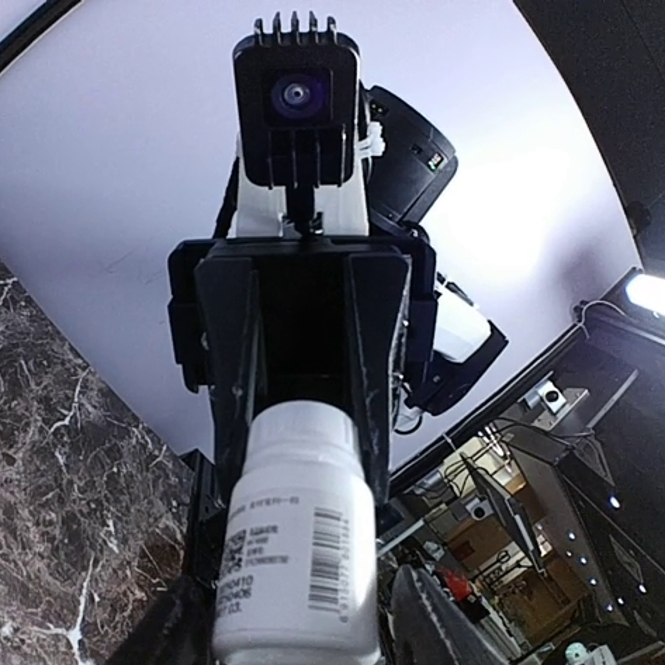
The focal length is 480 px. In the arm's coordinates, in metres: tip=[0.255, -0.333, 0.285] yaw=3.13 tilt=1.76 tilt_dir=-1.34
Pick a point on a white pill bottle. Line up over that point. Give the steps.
White pill bottle: pixel (297, 586)
Where the gripper would land: (301, 595)
Offset right in the picture ≈ -0.010 m
Offset up in the picture ≈ -0.013 m
Picture right, in the arm's axes = (cos(yaw), sin(yaw)) = (cos(3.13), sin(3.13)) = (-1.000, 0.012)
Picture up, in the arm's axes = (-sin(yaw), cos(yaw)) = (-0.012, -1.000)
Move = offset right × picture right + offset up × picture up = -0.010 × (-1.000, 0.012) + (-0.013) × (-0.012, -1.000) = (0.010, 0.013) m
New position = tip + move = (0.255, -0.333) + (0.010, 0.013) = (0.265, -0.320) m
Length of the move = √(0.010² + 0.013²) = 0.016 m
Already lined up (within 0.02 m)? 0.016 < 0.02, so yes
